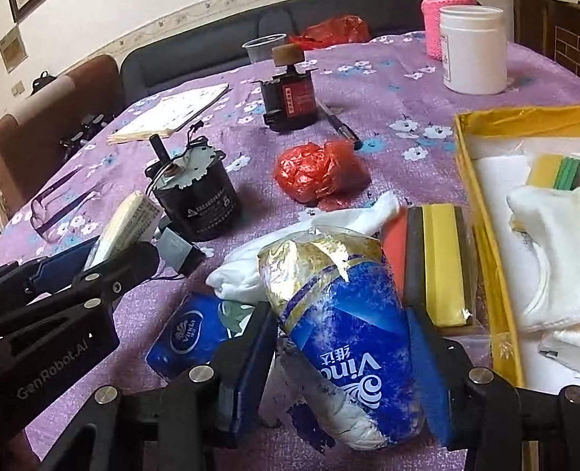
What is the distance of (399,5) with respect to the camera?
46.49 inches

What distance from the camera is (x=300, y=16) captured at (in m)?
1.263

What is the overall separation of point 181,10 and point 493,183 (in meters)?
1.864

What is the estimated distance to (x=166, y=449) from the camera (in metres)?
0.056

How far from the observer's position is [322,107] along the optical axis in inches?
14.39

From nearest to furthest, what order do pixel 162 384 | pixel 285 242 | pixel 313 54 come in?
pixel 285 242 < pixel 162 384 < pixel 313 54

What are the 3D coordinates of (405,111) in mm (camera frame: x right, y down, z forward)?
(120, -131, 320)

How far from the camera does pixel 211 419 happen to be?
0.071 m

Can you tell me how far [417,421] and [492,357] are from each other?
53mm

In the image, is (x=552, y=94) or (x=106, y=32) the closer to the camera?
(x=552, y=94)

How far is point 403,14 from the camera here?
1195 mm

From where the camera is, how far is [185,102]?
0.572 m

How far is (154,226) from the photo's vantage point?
17.2cm

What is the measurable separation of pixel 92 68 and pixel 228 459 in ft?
6.461

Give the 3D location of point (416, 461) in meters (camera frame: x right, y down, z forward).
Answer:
(0.049, 0.096, 0.109)

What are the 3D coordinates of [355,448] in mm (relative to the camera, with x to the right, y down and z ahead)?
(20, 76, 99)

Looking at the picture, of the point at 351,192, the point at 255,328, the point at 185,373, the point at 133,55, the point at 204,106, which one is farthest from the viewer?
the point at 133,55

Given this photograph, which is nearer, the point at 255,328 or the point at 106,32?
the point at 255,328

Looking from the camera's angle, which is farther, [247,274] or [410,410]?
[247,274]

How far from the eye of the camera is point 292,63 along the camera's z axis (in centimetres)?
32.7

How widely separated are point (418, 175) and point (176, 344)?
0.694 feet

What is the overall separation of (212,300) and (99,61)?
198.6 centimetres

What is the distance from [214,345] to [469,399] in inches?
4.59
